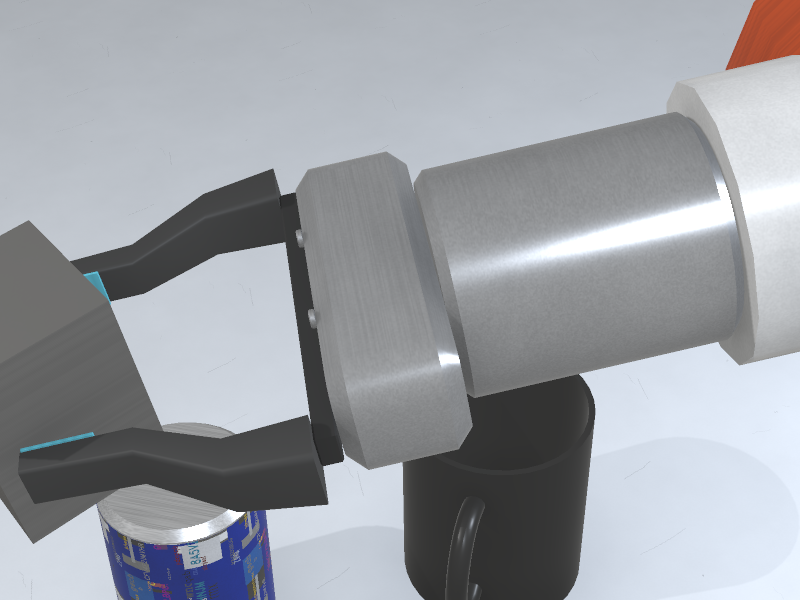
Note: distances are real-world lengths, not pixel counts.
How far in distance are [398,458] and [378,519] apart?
39.6 cm

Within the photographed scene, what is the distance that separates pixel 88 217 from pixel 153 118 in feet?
0.443

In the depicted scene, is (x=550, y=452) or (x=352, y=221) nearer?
(x=352, y=221)

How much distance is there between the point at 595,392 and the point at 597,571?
0.447ft

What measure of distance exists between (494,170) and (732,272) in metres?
0.066

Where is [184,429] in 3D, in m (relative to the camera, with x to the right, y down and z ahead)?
(-0.099, 0.060, 0.625)

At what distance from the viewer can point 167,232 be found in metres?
0.397

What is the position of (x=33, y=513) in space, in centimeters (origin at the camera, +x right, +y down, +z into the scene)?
(-9.7, 5.7, 36.0)

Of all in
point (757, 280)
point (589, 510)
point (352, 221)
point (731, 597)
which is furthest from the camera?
point (589, 510)

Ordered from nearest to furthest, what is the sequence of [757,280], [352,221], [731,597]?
[757,280]
[352,221]
[731,597]

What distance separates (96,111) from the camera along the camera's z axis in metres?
1.062

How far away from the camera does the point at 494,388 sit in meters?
0.359

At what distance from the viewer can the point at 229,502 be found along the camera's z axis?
32.9 cm

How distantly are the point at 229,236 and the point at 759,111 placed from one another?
0.158 metres

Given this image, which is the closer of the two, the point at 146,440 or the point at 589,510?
the point at 146,440

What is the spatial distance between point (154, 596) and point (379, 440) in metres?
0.303

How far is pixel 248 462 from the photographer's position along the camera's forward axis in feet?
1.057

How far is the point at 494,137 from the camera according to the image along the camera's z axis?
1.025 meters

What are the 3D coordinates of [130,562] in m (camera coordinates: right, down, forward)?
(-0.118, 0.115, 0.593)

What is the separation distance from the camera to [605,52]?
3.693 feet

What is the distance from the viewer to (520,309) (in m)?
0.340

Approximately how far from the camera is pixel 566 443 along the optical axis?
2.245ft

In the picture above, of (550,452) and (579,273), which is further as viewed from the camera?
(550,452)
